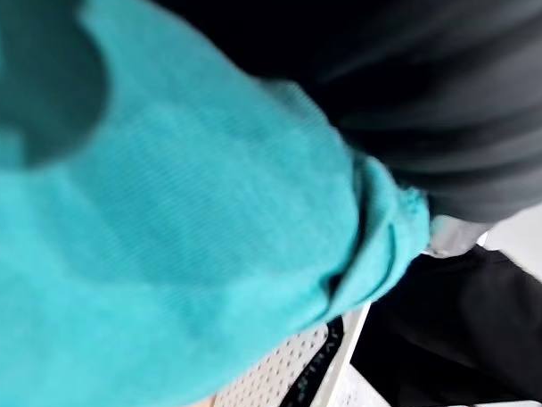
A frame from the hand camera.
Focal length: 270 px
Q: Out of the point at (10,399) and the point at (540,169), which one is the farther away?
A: point at (540,169)
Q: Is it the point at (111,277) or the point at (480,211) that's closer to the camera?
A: point at (111,277)
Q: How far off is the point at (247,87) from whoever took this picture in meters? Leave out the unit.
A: 0.055
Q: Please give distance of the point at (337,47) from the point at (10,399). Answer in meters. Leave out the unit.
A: 0.089
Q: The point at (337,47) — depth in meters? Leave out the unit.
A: 0.062
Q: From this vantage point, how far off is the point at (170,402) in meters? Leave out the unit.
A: 0.060
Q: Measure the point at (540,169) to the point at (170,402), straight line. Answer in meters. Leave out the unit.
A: 0.114
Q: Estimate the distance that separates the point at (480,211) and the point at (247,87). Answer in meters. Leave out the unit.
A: 0.089
